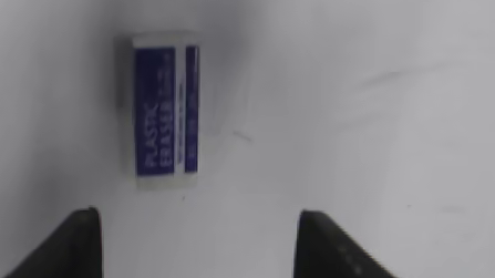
For the arm to point straight at the eraser at pixel 162,106, its up/down shift in the gripper's own frame is 0.014 m up.
Lining my fingers up with the eraser at pixel 162,106 takes a sideways move of 0.010 m left.
